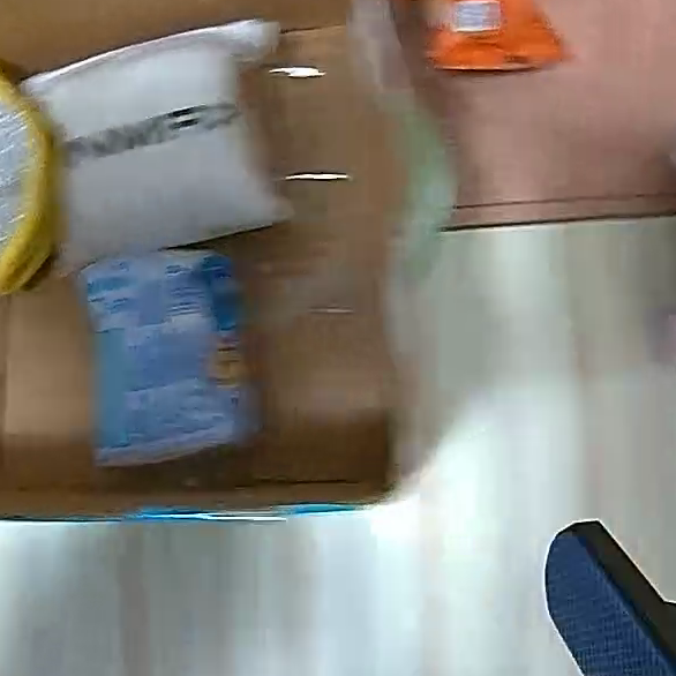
Query: If the robot turned its wrist camera as little as possible so that the white pouch ended up dead centre, would it turn right or left?
Result: left
Query: Which side of the photo, bottom or top, should a crop start from so that the blue packet located at (173, 391) disappears before the white pouch?
Result: bottom
Query: If this image were displayed normally, would the white pouch show up on the left or right half?
Result: left
